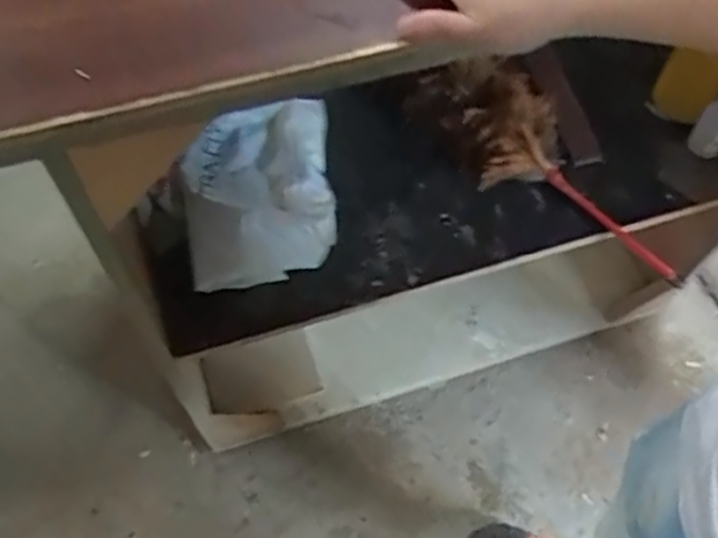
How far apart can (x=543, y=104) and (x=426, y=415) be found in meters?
0.590

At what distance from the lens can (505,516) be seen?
1205mm

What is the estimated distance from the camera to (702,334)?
1.375m

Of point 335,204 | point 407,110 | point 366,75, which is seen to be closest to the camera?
point 366,75

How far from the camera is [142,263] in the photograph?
0.853 metres

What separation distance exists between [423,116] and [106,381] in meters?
0.807

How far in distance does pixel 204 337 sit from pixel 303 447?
46.6 centimetres

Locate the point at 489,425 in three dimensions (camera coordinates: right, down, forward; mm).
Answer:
(239, 286, 1279)

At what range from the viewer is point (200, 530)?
120.0 centimetres

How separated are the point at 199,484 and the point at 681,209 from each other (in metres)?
0.898

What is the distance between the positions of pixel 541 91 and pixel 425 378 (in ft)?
1.821

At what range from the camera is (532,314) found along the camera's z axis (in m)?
1.348

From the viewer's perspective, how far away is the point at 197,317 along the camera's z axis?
0.822m

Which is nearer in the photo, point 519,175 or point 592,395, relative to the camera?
point 519,175

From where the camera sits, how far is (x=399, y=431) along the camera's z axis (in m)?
1.254

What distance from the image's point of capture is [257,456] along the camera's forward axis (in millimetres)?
1200

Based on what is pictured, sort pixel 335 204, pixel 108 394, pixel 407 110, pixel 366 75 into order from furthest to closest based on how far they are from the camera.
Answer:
pixel 108 394, pixel 407 110, pixel 335 204, pixel 366 75

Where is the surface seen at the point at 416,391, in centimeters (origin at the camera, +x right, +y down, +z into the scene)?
(10.5, 22.5, 128.2)

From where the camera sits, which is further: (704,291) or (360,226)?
(704,291)

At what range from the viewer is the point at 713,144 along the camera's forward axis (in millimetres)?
1002

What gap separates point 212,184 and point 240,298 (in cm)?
16.3

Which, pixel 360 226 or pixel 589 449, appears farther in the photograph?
pixel 589 449

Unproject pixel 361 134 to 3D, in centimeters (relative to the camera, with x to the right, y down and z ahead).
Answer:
(0.3, -19.0, 98.8)
